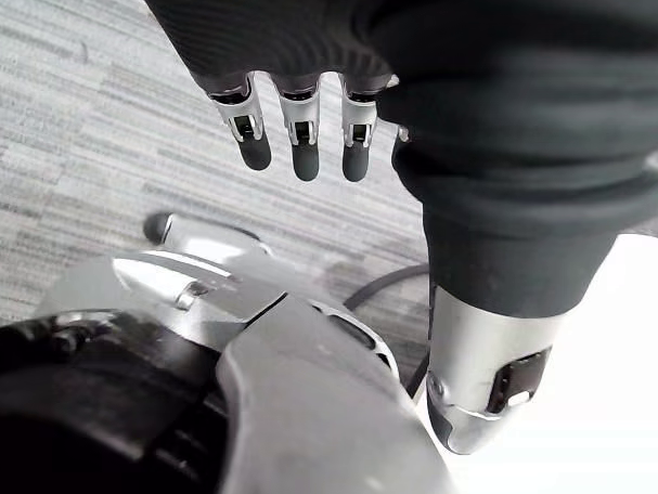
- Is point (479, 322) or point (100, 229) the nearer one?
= point (479, 322)
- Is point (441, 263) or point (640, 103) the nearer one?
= point (640, 103)
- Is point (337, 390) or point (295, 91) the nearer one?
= point (337, 390)
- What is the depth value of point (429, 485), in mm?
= 79
